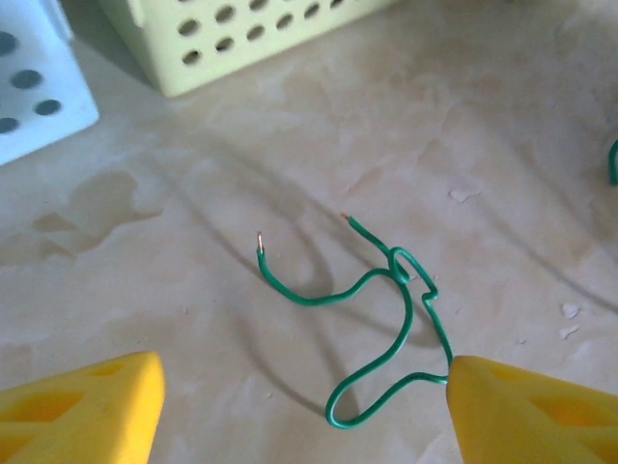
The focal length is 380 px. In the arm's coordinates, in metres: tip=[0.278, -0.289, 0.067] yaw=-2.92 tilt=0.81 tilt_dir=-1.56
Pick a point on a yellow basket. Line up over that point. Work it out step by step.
Yellow basket: at (187, 43)
Where the gripper would land: (275, 371)
Offset right in the image ~ -0.042 m
Offset up in the image ~ 0.113 m
Image right, in the arm's axes = (cos(yaw), sin(yaw)) = (cos(-2.92), sin(-2.92)) = (-0.976, -0.220)
Image up, in the arm's axes = (-sin(yaw), cos(yaw)) = (0.220, -0.976)
Move = offset right * image right + offset up * image up = -0.042 * (-0.976, -0.220) + 0.113 * (0.220, -0.976) = (0.066, -0.101) m
Goal = tip + move = (0.278, -0.289) + (0.066, -0.101) = (0.344, -0.390) m
Length of the move = sqrt(0.066**2 + (-0.101)**2) = 0.121 m
Lined up to begin with (within 0.02 m)? 0.121 >= 0.02, so no
